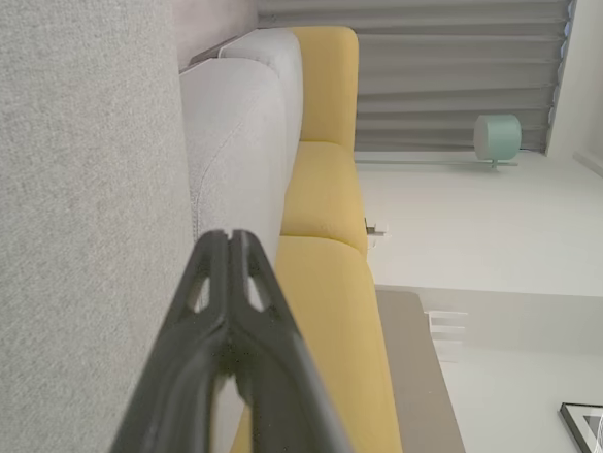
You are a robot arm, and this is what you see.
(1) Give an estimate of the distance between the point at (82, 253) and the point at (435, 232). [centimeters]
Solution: 251.8
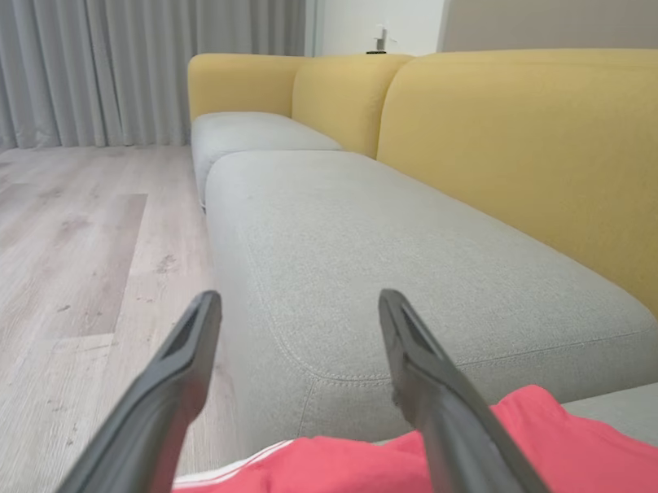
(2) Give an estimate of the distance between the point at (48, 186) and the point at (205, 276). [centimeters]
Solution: 138.8
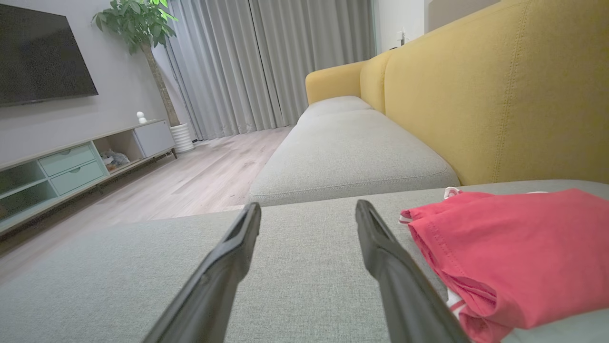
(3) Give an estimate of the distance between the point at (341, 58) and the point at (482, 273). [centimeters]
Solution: 364.2
